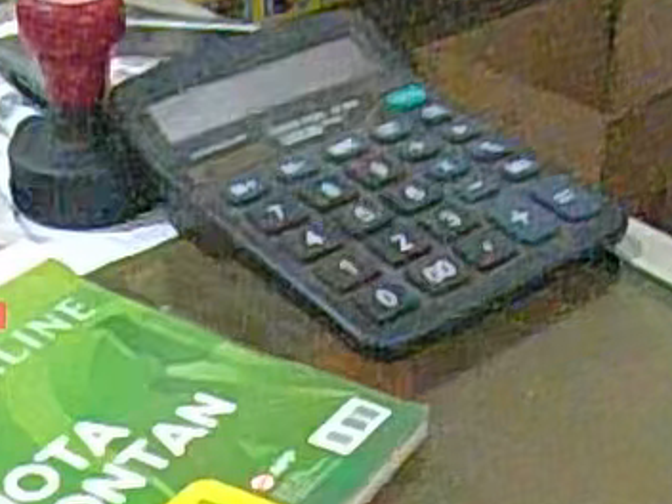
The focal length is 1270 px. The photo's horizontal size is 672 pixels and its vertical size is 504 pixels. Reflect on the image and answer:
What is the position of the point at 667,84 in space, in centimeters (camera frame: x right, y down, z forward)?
(45.9, -23.1, 178.8)

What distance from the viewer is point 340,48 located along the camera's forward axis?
0.480 m

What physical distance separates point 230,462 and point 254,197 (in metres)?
0.108

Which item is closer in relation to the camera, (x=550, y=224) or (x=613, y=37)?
(x=550, y=224)

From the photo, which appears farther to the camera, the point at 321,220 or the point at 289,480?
the point at 321,220

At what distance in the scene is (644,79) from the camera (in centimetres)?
181.0

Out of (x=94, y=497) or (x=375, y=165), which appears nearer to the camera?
(x=94, y=497)

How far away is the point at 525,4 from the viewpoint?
6.211ft

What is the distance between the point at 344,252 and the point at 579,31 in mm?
1547

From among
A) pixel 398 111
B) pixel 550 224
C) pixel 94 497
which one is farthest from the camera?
pixel 398 111

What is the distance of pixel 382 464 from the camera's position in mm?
322

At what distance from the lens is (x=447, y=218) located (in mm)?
405

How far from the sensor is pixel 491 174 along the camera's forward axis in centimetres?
42.7

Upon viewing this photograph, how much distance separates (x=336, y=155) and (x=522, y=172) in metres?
0.062

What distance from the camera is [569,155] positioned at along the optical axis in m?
1.507

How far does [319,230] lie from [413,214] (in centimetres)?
3.2

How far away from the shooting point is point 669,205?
1793mm

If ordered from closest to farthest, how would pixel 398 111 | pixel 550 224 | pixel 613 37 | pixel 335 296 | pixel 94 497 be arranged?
1. pixel 94 497
2. pixel 335 296
3. pixel 550 224
4. pixel 398 111
5. pixel 613 37

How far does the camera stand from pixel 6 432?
0.336m

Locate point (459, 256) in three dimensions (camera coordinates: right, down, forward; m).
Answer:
(0.038, 0.002, 0.392)

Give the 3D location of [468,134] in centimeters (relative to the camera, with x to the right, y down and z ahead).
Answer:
(4.6, -4.0, 44.3)

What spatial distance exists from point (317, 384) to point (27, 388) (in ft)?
0.267

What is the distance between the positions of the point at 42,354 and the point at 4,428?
0.034m
